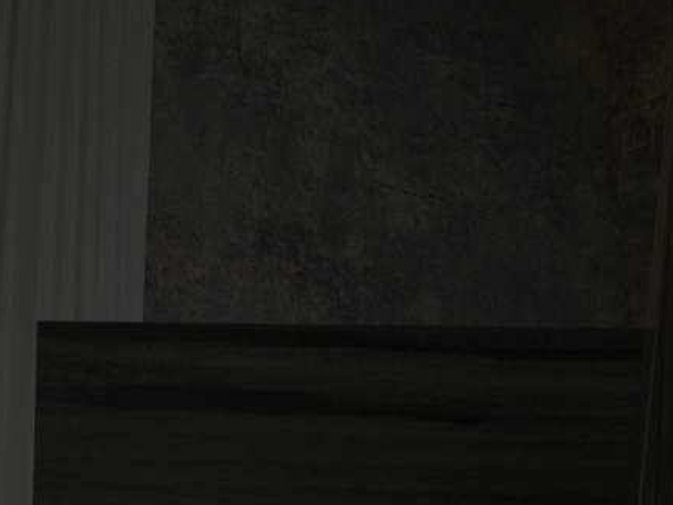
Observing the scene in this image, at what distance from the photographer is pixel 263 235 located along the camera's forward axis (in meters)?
9.14

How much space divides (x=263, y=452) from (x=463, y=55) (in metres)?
10.5

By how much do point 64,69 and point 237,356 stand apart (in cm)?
848

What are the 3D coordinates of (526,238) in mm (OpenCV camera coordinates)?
(1369, -79, 10355)

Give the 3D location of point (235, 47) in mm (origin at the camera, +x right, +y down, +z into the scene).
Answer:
(-701, -1373, 9651)

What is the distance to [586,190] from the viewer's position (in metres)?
10.9

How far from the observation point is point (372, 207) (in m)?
9.72

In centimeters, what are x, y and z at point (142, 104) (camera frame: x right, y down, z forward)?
(-124, -93, 888)

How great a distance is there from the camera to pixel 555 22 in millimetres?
11418

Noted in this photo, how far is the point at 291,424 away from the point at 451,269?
9495 mm

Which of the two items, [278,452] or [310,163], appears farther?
[310,163]

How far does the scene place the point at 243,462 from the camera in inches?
15.8

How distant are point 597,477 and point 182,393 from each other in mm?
125

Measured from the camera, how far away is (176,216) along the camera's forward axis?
29.0 ft

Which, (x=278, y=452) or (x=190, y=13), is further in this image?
(x=190, y=13)

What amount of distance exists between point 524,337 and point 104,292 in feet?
25.9

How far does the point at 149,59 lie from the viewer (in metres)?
9.06

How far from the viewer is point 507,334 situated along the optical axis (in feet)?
1.36

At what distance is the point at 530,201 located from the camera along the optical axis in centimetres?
1052

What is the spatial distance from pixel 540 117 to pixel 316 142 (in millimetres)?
2087

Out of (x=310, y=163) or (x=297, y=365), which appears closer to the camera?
(x=297, y=365)
